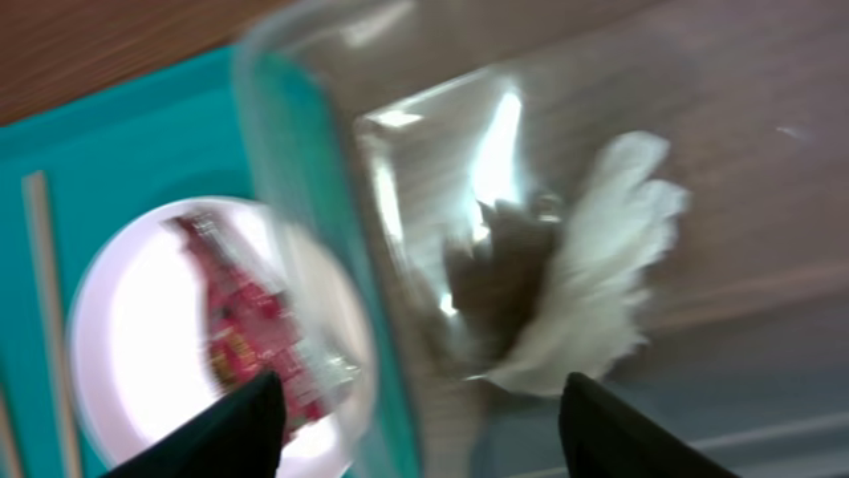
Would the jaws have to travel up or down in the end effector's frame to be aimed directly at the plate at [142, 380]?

down

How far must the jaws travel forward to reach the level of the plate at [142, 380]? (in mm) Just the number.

128

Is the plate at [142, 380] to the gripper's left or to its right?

left

